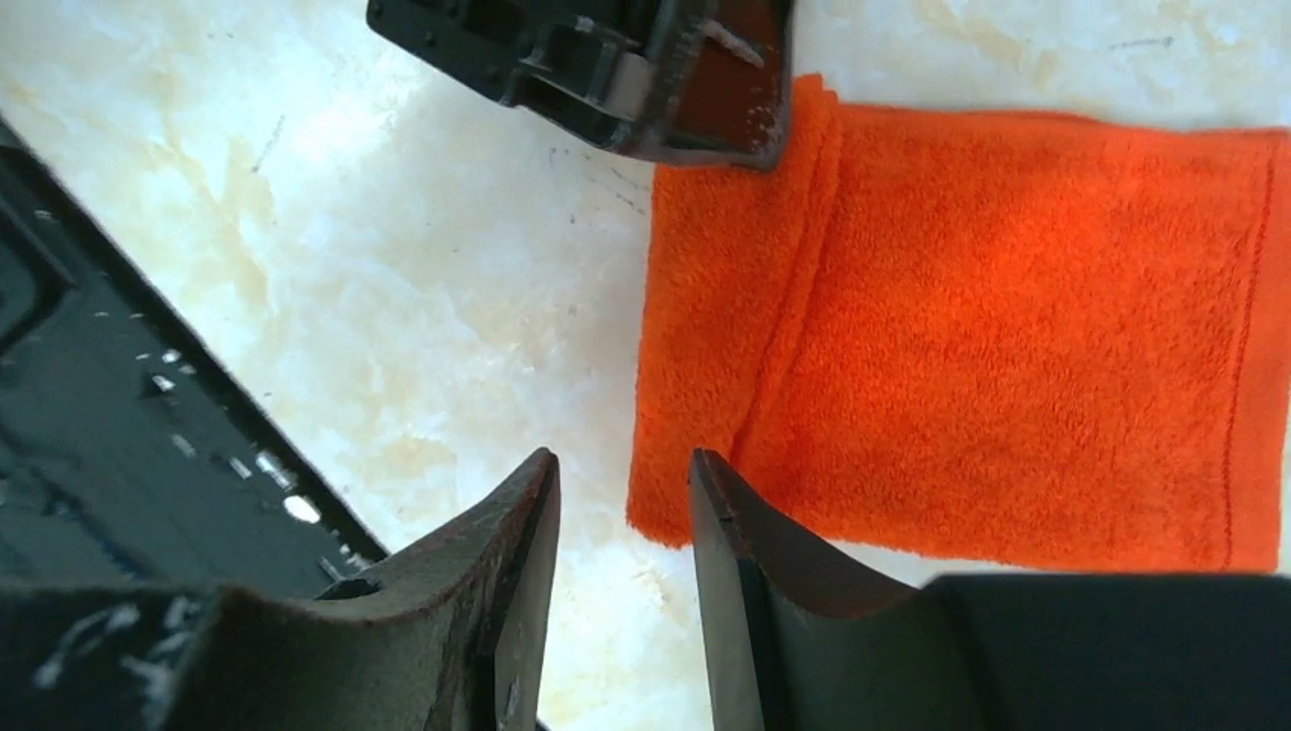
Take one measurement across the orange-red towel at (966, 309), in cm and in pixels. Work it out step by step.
True size ≈ 13.1 cm
Edges: (951, 556), (979, 114)
Size in pixels = √((979 − 951)² + (556 − 114)²) = 443 px
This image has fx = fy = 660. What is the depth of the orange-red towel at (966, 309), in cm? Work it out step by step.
Depth = focal length × true size / size in pixels = 660 × 13.1 / 443 = 19.5 cm
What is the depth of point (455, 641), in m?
0.062
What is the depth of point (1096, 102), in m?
0.197
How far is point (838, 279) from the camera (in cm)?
19.3
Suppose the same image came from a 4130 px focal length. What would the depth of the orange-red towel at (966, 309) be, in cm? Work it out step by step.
Depth = focal length × true size / size in pixels = 4130 × 13.1 / 443 = 122.1 cm
